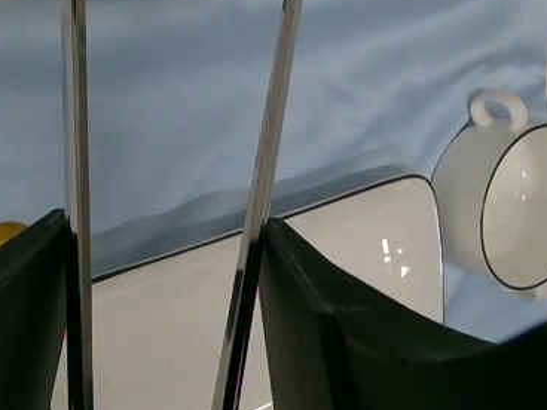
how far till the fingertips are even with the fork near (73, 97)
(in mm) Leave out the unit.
109
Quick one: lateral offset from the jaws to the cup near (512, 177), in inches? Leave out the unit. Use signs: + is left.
-9.0
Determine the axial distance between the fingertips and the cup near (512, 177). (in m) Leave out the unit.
0.164
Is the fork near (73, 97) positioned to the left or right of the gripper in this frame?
left
